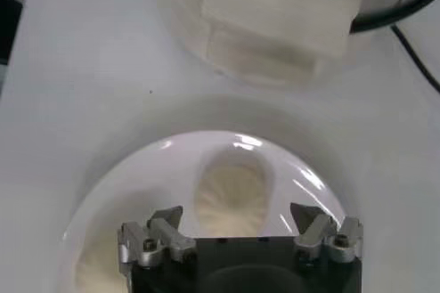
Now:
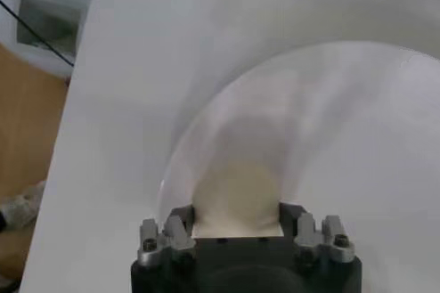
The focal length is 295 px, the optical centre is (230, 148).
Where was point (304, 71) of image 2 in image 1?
[168, 155]
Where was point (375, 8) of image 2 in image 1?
[224, 102]
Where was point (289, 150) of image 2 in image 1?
hidden
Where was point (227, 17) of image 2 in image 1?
[113, 115]
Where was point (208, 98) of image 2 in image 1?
[101, 179]
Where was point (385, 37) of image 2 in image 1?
[233, 122]
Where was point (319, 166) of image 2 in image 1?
[191, 225]
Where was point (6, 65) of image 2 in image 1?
out of view
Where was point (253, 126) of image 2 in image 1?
[134, 200]
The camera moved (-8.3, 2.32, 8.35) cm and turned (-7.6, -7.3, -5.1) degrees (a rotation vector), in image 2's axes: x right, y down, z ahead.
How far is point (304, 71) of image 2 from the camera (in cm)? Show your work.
Same point in image 1: (168, 155)
Lens distortion: small
Without the rotation = (168, 155) rotated by (7.6, 7.3, 5.1) degrees = (208, 112)
Shift in x = 208 - 304 = -96 px
Pixels from centre = 208 - 230 = -22 px
Depth = (focal length * move right - pixels from centre * move ahead) / shift = (295 * (-8.3) - (-22) * 8.35) / (-96) = (-2448.5 - (-183.7)) / (-96) = -2264.8 / (-96) = 23.6 cm
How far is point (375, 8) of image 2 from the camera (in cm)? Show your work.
Same point in image 1: (224, 102)
Lens distortion: small
Without the rotation = (224, 102) rotated by (7.6, 7.3, 5.1) degrees = (268, 62)
Shift in x = 268 - 375 = -107 px
Pixels from centre = 268 - 230 = 38 px
Depth = (focal length * move right - pixels from centre * move ahead) / shift = (295 * (-8.3) - 38 * 8.35) / (-107) = (-2448.5 - 317.3) / (-107) = -2765.8 / (-107) = 25.8 cm
